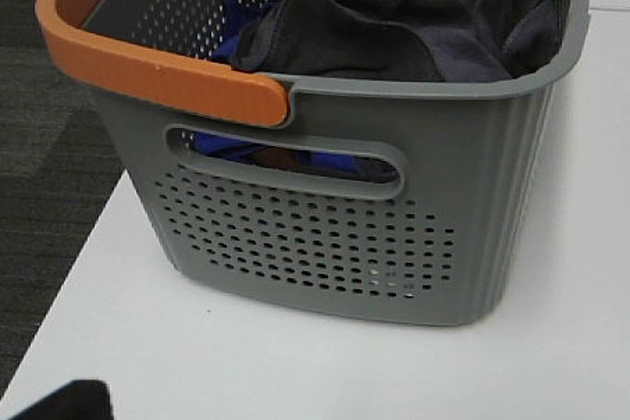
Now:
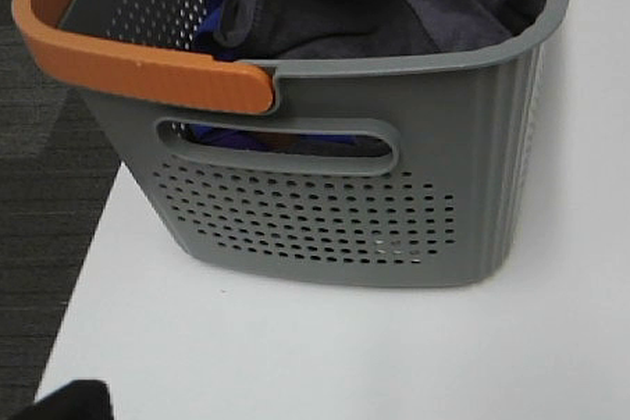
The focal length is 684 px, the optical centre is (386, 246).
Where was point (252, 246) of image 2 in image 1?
[245, 266]
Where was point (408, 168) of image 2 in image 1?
[412, 197]
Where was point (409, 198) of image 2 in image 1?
[410, 228]
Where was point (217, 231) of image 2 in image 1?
[211, 248]
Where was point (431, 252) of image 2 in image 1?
[426, 287]
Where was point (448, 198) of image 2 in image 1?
[449, 232]
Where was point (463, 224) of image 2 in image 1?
[461, 261]
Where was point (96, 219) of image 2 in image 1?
[82, 242]
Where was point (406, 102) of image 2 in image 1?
[418, 128]
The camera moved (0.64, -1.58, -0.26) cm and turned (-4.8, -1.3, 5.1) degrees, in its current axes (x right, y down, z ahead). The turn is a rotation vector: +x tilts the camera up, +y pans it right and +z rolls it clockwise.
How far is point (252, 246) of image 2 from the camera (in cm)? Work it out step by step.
In image 1: (245, 266)
Lens distortion: small
With the camera's turn undone = (245, 266) rotated by (4.8, 1.3, -5.1) degrees = (261, 220)
Parallax in y = 220 − 246 = -26 px
Pixels from centre = 220 − 246 = -26 px
Depth = (focal length × move down − pixels from centre × move ahead) ÷ parallax = (684 × (-1.58) − (-26) × (-0.26)) ÷ (-26) = (-1080.72 − 6.76) ÷ (-26) = -1087.48 ÷ (-26) = 41.8 cm
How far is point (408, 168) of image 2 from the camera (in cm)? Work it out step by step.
In image 1: (412, 197)
Lens distortion: small
With the camera's turn undone = (412, 197) rotated by (4.8, 1.3, -5.1) degrees = (421, 136)
Parallax in y = 136 − 168 = -32 px
Pixels from centre = 136 − 246 = -110 px
Depth = (focal length × move down − pixels from centre × move ahead) ÷ parallax = (684 × (-1.58) − (-110) × (-0.26)) ÷ (-32) = (-1080.72 − 28.6) ÷ (-32) = -1109.32 ÷ (-32) = 34.7 cm
